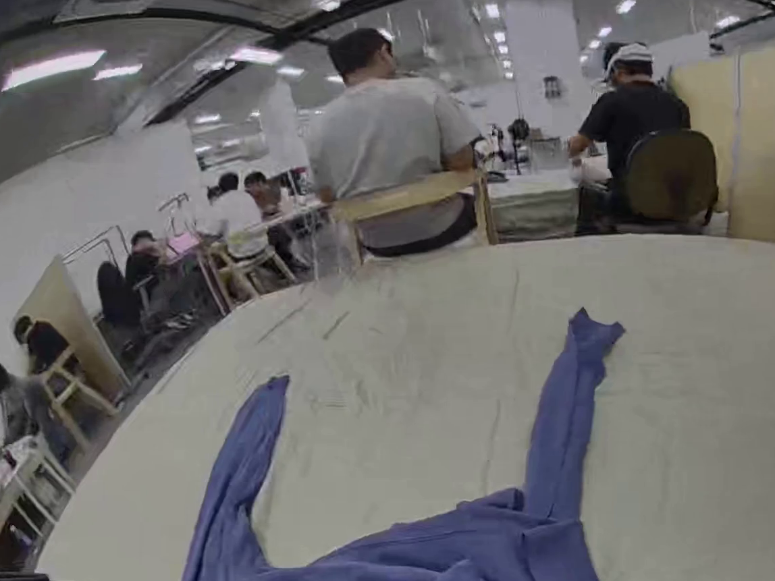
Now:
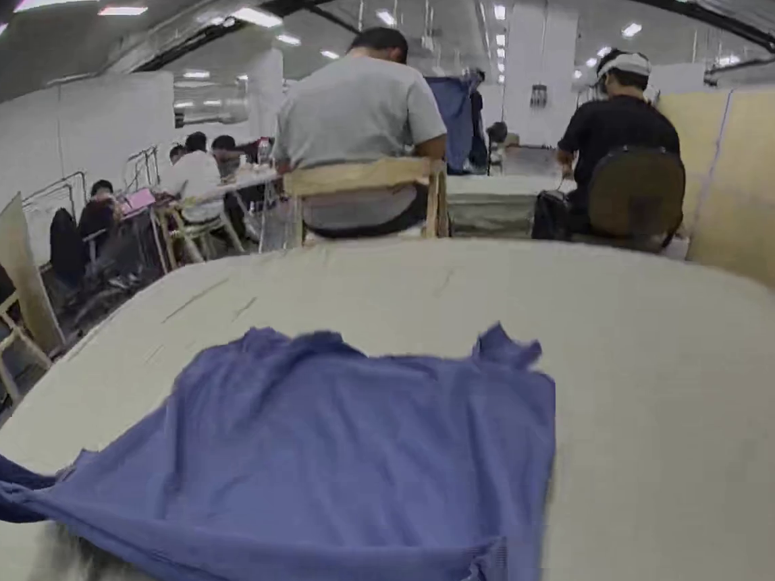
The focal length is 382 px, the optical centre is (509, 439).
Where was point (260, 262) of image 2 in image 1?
[330, 287]
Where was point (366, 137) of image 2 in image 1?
[410, 158]
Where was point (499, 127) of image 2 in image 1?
[520, 124]
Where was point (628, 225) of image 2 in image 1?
[668, 208]
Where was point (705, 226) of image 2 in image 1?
[740, 198]
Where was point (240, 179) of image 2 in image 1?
[286, 212]
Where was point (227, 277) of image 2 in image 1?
[303, 303]
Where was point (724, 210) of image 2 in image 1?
[757, 180]
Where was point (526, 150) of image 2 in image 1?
[548, 142]
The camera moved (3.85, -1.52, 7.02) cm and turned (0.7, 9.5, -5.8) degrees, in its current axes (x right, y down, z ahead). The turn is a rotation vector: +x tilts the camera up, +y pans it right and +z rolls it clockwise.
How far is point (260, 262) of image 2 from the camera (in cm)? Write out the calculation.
In image 1: (330, 287)
Lens distortion: too large to triangulate
Depth by eye ≈ 82.5 cm
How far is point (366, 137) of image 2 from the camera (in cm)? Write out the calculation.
In image 1: (410, 158)
Lens distortion: too large to triangulate
Depth by eye ≈ 82.2 cm
